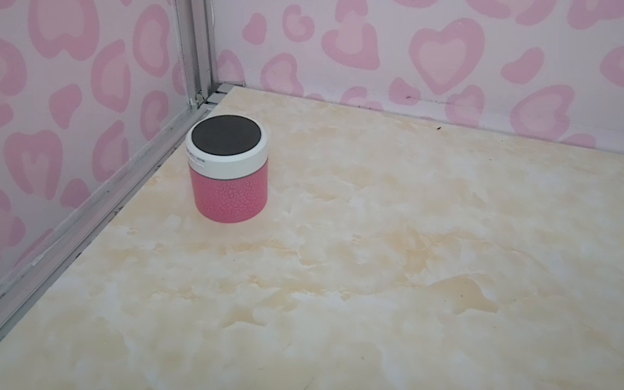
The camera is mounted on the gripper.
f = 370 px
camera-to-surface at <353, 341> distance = 0.221 m
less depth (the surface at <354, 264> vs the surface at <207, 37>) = The surface at <354, 264>
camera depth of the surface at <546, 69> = 0.411 m
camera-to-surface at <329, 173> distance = 0.342 m
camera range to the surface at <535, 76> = 0.416 m
